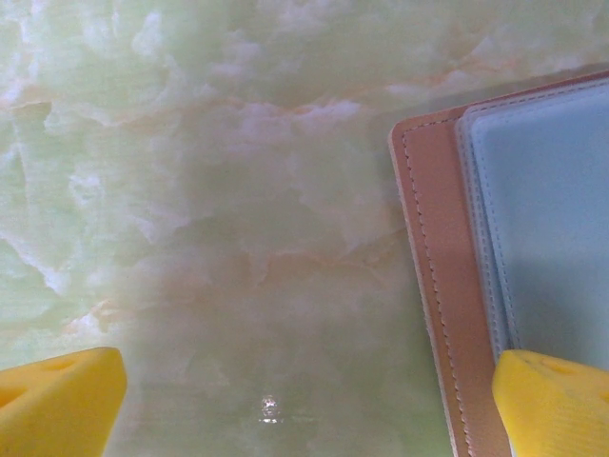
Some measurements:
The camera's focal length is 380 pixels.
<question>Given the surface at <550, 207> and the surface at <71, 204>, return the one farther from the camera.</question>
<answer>The surface at <71, 204>.</answer>
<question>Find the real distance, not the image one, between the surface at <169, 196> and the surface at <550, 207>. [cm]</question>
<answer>10.5 cm.</answer>
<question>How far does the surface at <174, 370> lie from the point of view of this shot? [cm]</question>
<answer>11.6 cm.</answer>
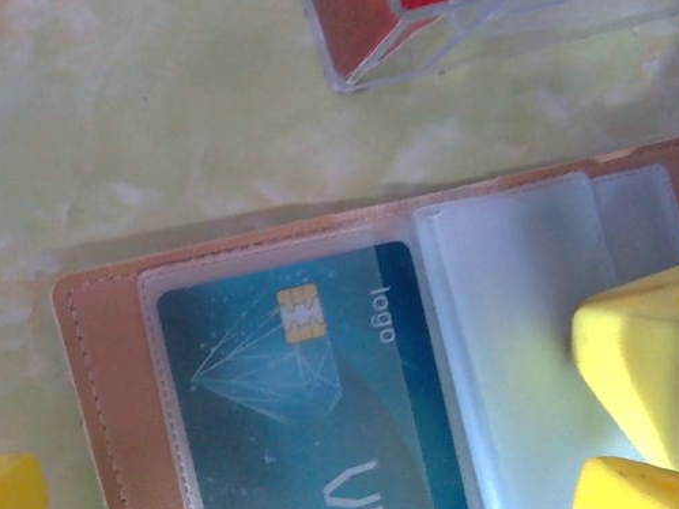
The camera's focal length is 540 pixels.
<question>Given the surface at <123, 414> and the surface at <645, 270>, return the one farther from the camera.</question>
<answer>The surface at <645, 270>.</answer>
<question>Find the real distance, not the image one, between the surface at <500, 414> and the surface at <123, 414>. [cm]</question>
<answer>8.1 cm.</answer>
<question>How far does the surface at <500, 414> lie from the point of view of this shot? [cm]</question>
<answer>11.9 cm.</answer>
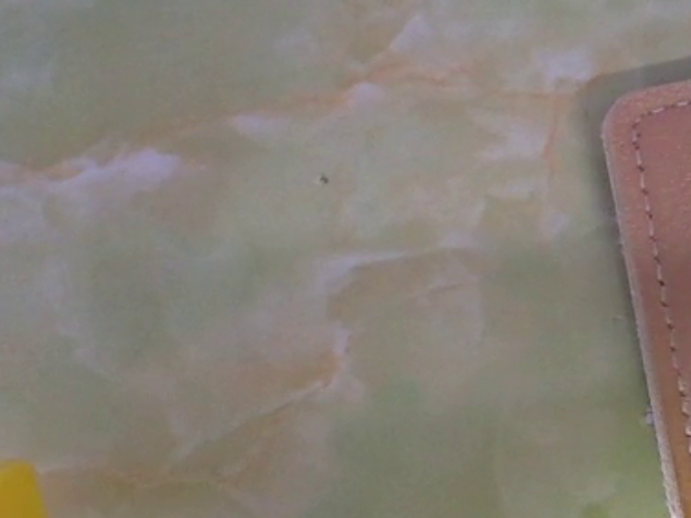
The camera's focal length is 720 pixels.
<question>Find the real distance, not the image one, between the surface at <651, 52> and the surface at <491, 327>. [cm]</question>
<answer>4.2 cm.</answer>
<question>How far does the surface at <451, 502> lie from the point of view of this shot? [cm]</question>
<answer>10.0 cm.</answer>
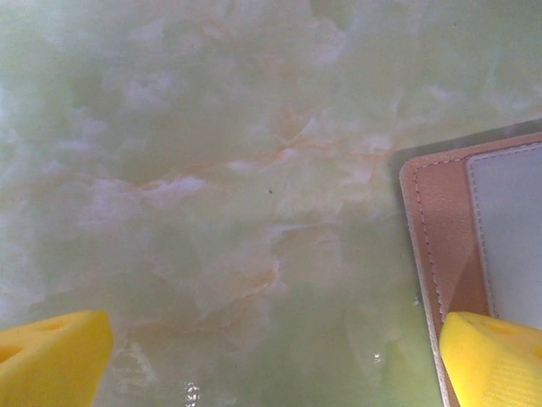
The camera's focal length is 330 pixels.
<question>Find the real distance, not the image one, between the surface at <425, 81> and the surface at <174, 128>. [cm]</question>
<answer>7.7 cm.</answer>
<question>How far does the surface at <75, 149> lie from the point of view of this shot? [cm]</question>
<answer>10.3 cm.</answer>
